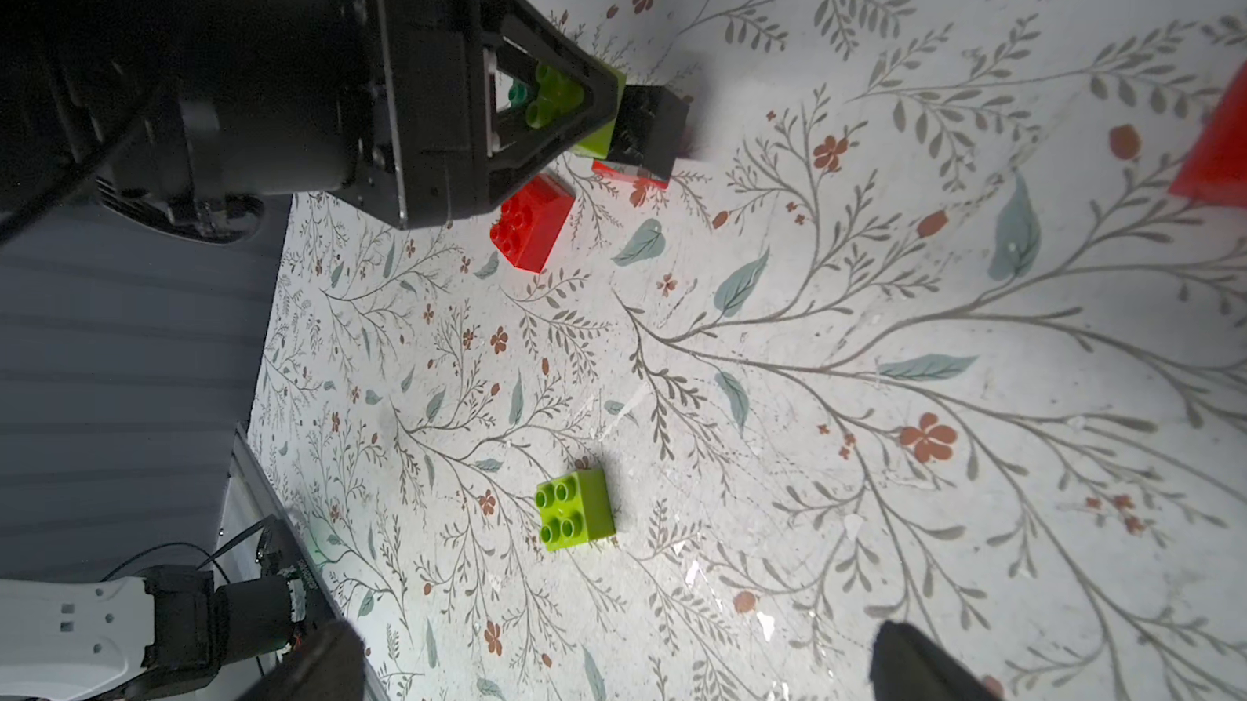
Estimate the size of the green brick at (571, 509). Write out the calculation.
True size ≈ 3.7 cm
Edges: (539, 517), (609, 500)
Size in pixels = √((609 - 539)² + (517 - 500)²) = 72 px
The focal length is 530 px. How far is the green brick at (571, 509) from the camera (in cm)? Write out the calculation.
Depth = focal length · true size / size in pixels = 530 · 3.7 / 72 = 27.2 cm
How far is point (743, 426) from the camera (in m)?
0.224
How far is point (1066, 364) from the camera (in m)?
0.157
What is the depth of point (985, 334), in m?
0.171
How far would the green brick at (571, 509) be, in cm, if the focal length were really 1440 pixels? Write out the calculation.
Depth = focal length · true size / size in pixels = 1440 · 3.7 / 72 = 74.0 cm
